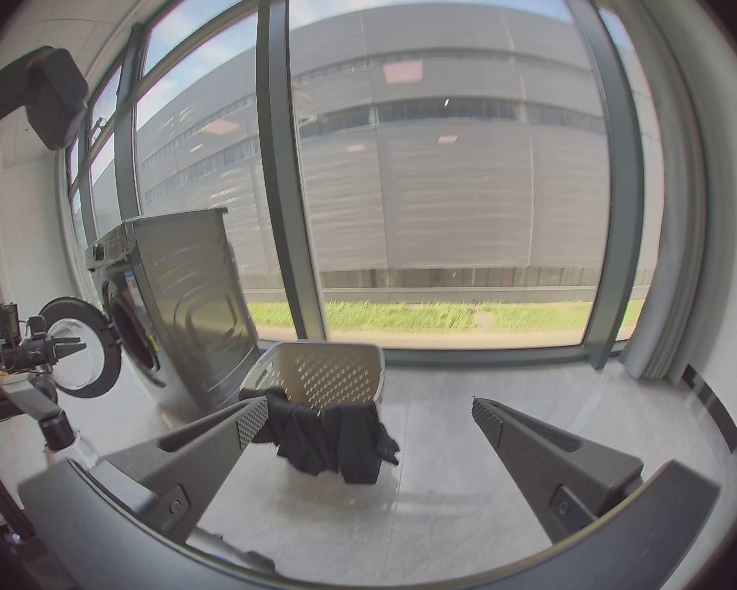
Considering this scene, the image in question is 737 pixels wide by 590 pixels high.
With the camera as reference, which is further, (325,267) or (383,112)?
(325,267)

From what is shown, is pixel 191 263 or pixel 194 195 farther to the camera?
pixel 194 195

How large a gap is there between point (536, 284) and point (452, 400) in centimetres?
63.1

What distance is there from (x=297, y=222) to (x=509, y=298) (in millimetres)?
1011

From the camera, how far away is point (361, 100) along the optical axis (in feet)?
2.239

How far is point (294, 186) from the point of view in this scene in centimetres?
85.7

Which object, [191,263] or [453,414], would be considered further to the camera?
[453,414]

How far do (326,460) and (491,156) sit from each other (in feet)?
3.751

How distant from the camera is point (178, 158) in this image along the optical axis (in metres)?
0.940

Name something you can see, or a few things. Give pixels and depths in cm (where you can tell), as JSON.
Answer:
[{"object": "basket", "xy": [321, 371], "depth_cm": 75.9}, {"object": "wall", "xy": [736, 304]}]

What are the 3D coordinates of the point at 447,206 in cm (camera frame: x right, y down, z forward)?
(31.4, -34.7, 80.8)

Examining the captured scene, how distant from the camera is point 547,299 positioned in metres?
0.866

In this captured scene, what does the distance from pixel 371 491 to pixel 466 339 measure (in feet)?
2.614

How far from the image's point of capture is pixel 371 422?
0.454 metres

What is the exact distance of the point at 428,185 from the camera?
2.588ft

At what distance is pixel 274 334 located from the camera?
1.293m

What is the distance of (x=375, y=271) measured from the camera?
0.997 meters

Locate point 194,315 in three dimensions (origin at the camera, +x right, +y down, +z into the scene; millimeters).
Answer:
(-572, 69, 605)
